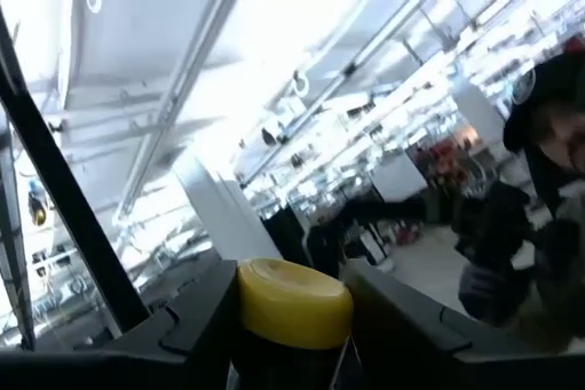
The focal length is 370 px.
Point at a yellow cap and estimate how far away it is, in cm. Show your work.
Location: (295, 301)
Opposite edges: (241, 292), (352, 320)
Size in the image = sqrt((352 - 241)^2 + (320 - 292)^2) = 114 px
Actual size: about 2.8 cm
Distance from the camera = focal length * actual size / size in the image = 370 * 2.8 / 114 = 9.1 cm
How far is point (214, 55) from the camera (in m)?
3.218
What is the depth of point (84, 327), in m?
5.269
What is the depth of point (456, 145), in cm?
467.6
